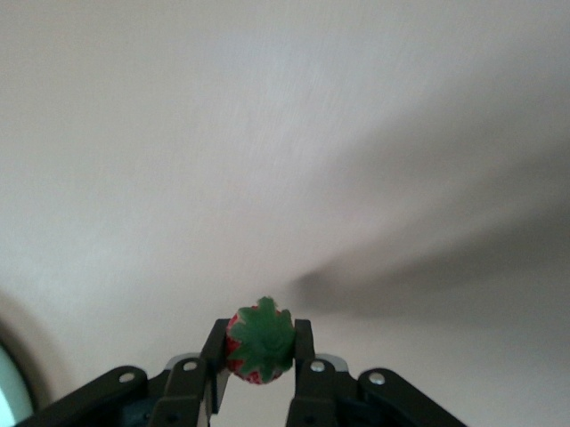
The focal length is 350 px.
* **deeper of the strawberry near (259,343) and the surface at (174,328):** surface at (174,328)
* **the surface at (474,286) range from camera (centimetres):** 17.1
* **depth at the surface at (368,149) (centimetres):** 17.1
